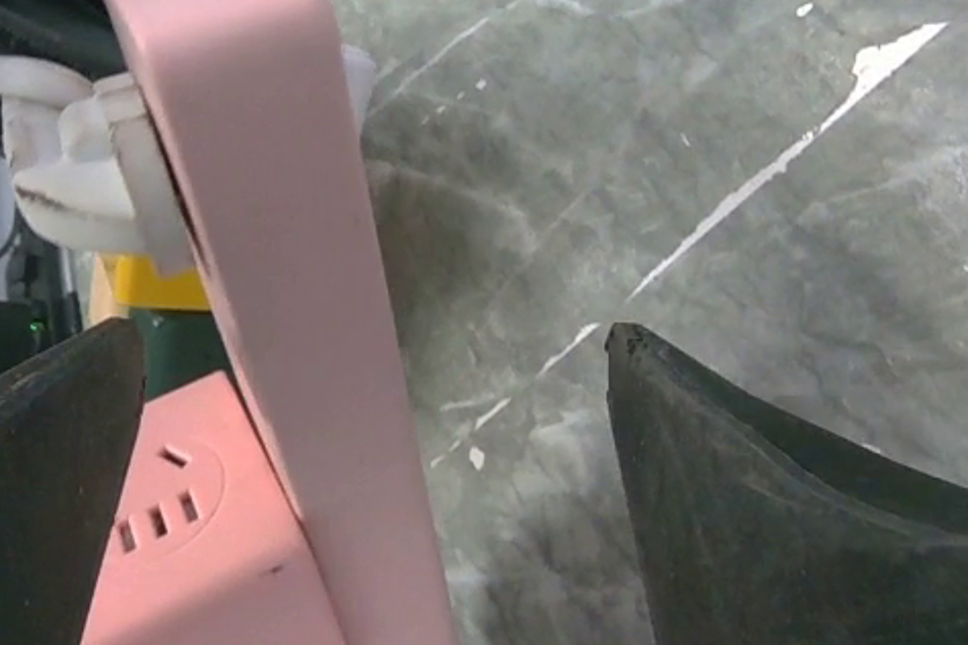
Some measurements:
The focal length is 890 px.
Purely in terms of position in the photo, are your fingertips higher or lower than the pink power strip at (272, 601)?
Higher.
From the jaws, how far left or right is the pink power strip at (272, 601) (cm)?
Left 2.0 cm.
